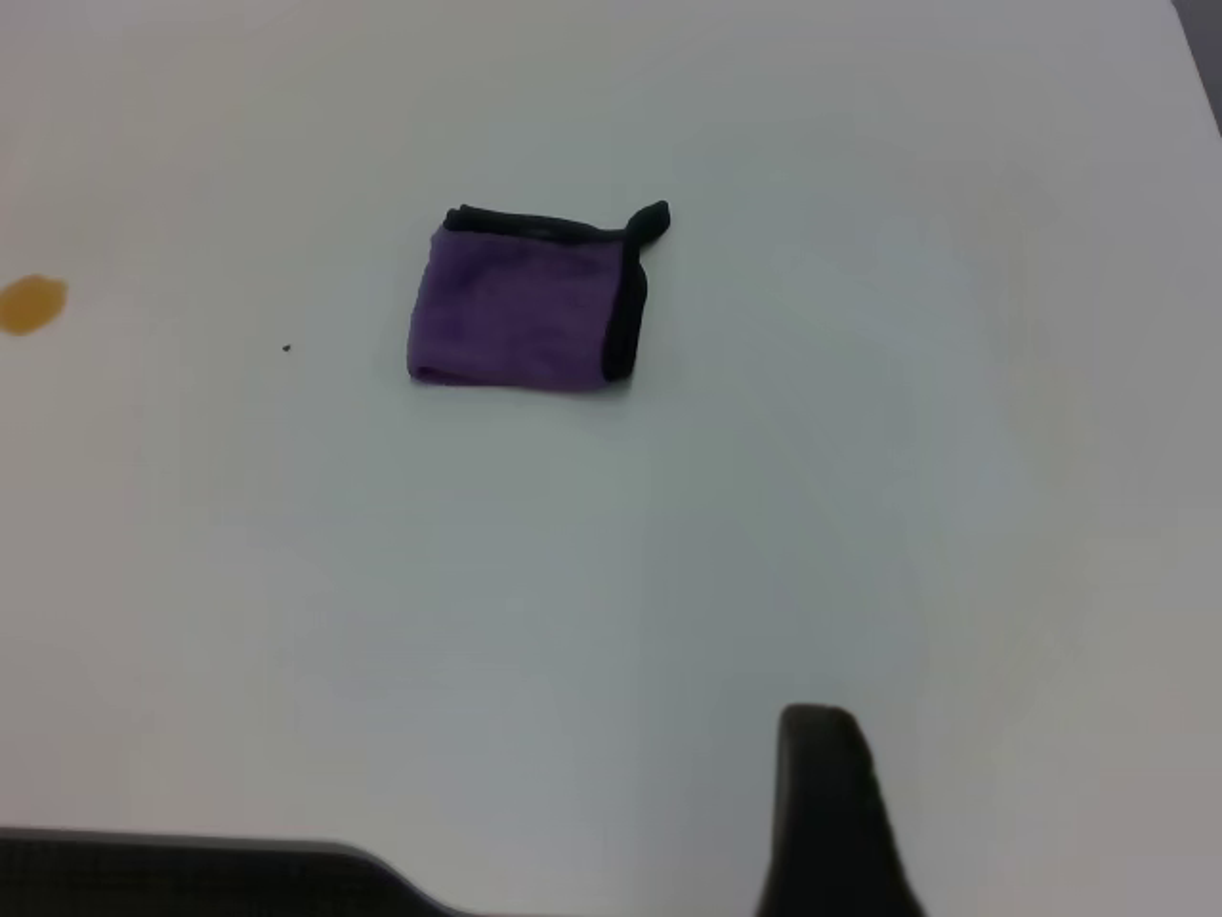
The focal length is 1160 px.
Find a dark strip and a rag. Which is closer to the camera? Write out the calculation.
Dark strip: pixel (191, 868), depth: about 44.9 cm
Rag: pixel (522, 304), depth: about 57.6 cm
Depths: 44.9 < 57.6
Closer: dark strip
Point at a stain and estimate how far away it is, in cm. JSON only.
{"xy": [33, 300], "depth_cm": 60.0}
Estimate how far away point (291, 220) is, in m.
0.629
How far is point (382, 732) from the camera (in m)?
0.478
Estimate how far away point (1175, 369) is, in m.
0.554
